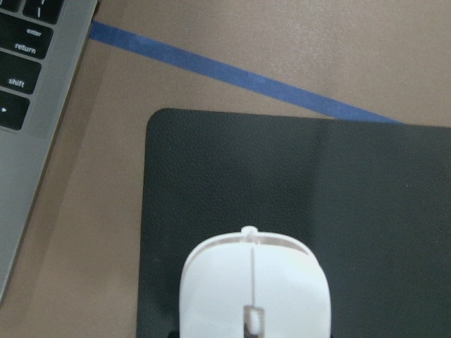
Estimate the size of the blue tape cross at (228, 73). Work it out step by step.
Physical span ≈ 16.4 cm
Endpoints: (92, 29), (374, 121)
Apparent span = √((374 - 92)² + (121 - 29)²) = 297 px
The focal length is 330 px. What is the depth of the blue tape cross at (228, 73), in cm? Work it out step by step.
Distance = focal length · physical span / apparent span = 330 · 16.4 / 297 = 18.2 cm
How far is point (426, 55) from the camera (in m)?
0.195
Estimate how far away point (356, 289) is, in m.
0.182
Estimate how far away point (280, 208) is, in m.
0.179
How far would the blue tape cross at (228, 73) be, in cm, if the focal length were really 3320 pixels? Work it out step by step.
Distance = focal length · physical span / apparent span = 3320 · 16.4 / 297 = 183.3 cm
